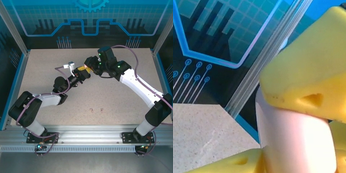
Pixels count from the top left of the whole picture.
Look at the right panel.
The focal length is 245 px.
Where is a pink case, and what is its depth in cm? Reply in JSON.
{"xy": [296, 155], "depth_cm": 6.9}
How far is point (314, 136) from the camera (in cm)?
7.0
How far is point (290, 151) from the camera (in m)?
0.070
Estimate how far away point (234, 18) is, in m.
0.650
